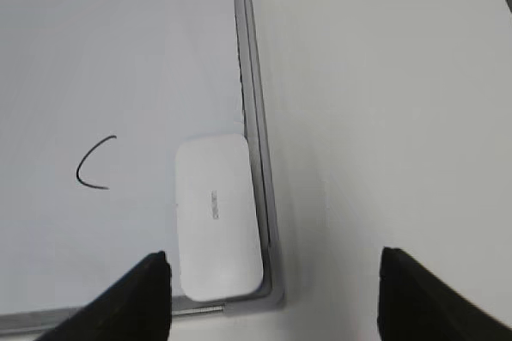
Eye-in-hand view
(1) Would you say the eraser @ (216, 215) is less than 41 cm from the gripper's fingertips?
Solution: yes
